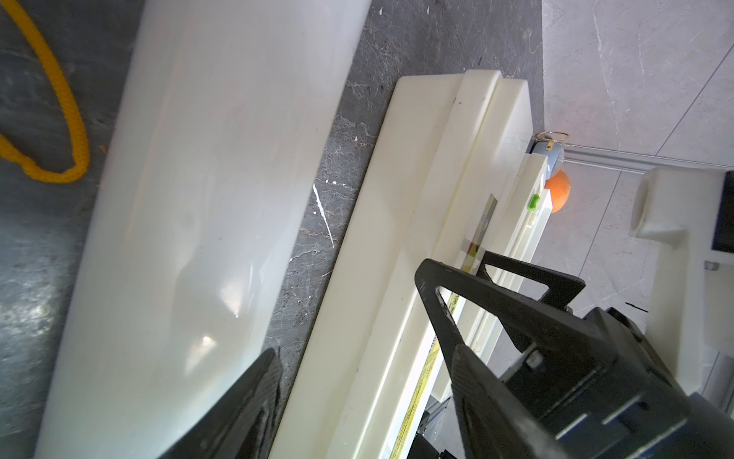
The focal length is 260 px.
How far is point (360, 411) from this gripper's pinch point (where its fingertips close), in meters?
0.10

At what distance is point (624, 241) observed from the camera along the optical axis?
67.0cm

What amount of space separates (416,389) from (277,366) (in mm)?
128

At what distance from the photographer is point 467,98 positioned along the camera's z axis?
0.16 m

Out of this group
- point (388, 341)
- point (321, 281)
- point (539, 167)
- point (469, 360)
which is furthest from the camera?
point (539, 167)

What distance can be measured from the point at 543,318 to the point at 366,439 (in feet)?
0.46

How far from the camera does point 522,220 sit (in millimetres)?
357

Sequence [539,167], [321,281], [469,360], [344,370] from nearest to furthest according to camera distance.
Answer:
1. [469,360]
2. [344,370]
3. [321,281]
4. [539,167]

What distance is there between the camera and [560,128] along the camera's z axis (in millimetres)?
698

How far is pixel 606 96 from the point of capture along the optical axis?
537mm

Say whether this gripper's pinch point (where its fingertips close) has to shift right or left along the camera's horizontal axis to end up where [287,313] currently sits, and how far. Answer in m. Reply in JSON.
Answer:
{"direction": "left", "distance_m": 0.059}

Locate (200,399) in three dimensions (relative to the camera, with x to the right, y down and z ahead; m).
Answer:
(-0.062, 0.063, 0.096)

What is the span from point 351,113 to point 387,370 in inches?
6.43

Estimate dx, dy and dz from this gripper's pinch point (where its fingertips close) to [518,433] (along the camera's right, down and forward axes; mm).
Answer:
(33, -7, -40)

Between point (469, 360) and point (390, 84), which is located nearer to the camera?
point (469, 360)

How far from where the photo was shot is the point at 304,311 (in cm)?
20.5

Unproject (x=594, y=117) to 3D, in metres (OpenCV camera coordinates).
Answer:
(0.541, -0.227, 0.607)

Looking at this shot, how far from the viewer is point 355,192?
0.21 meters

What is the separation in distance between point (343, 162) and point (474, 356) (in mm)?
143

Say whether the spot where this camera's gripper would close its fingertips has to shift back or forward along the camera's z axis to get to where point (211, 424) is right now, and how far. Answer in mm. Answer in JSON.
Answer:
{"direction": "back", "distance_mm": 30}

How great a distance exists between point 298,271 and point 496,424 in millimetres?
151

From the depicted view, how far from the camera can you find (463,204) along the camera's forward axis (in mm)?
153

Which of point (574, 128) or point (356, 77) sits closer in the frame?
point (356, 77)

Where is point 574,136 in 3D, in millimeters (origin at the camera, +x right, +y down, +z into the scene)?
(576, -214, 707)

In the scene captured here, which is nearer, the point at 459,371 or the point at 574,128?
the point at 459,371

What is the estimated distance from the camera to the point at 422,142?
177 millimetres

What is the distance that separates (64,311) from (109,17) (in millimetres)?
107
